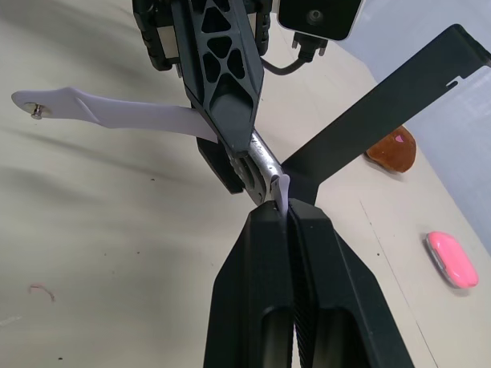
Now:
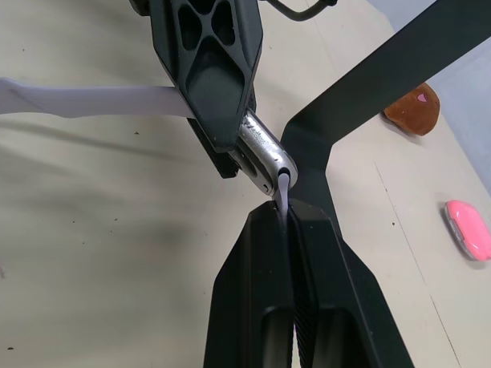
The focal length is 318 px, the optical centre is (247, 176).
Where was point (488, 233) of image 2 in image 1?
[468, 262]
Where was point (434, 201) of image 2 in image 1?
[417, 233]
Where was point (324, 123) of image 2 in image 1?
[311, 165]
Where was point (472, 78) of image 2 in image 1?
[446, 119]
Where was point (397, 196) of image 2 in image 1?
[381, 229]
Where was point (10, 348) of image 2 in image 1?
[61, 357]
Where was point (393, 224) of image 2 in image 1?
[378, 254]
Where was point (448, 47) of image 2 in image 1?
[407, 104]
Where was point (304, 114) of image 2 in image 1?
[293, 158]
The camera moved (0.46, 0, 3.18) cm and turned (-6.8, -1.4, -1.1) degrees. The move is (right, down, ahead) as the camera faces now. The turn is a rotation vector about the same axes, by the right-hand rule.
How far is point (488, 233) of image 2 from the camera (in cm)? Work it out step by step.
In image 1: (468, 262)
Lens distortion: small
Without the rotation = (468, 262) rotated by (6.8, 1.4, 1.1) degrees = (473, 228)
Disparity in x = 473 - 488 = -15 px
Pixels from centre = 473 - 247 = 226 px
Depth = (focal length · move right - pixels from centre · move ahead) / disparity = (318 · 0.46 - 226 · 3.18) / (-15) = (146.28 - 718.68) / (-15) = -572.4 / (-15) = 38.2 cm
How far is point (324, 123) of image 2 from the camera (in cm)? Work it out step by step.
In image 1: (311, 165)
Lens distortion: small
Without the rotation = (311, 165) rotated by (6.8, 1.4, 1.1) degrees = (320, 128)
Disparity in y = 128 - 123 = 5 px, too small to triangulate
Estimated depth ≈ 23.6 cm
